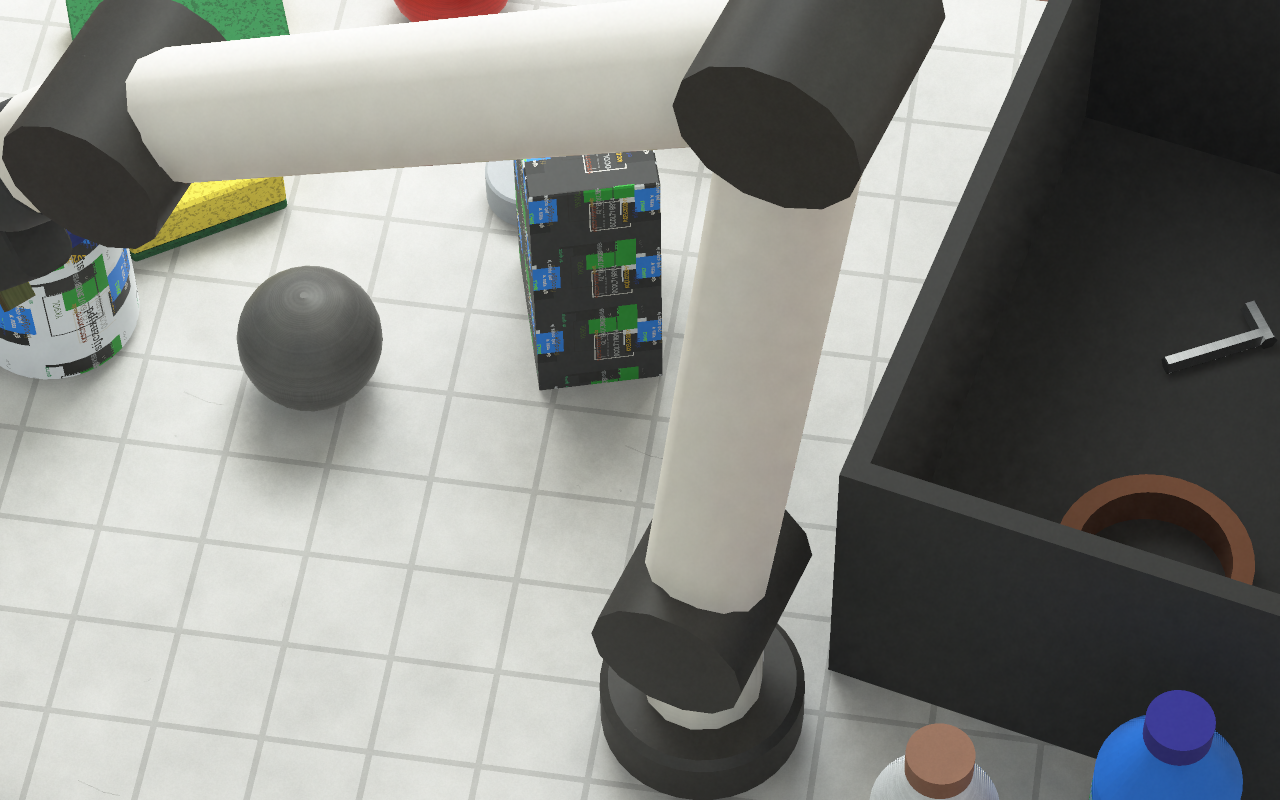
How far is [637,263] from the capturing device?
1838mm

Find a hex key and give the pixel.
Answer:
(1226,345)

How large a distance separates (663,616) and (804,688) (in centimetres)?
13.6

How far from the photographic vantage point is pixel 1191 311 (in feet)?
6.352

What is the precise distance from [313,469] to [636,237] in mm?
210

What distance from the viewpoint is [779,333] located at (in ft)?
4.864

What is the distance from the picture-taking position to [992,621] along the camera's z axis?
1729 mm

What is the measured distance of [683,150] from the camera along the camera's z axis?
2.004m

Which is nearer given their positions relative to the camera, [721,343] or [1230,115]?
[721,343]

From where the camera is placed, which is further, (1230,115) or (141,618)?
(1230,115)

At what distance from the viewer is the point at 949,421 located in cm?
187.7

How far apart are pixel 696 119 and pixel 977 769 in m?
0.405

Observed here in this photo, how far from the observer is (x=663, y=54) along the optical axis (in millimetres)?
1384

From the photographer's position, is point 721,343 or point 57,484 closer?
point 721,343

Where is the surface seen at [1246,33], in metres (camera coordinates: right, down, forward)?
(0.308, -0.186, 1.910)

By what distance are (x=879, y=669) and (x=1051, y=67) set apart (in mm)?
306

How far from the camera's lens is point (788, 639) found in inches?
70.56

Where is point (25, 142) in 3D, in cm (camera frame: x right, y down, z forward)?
(-25.4, -10.6, 155.5)
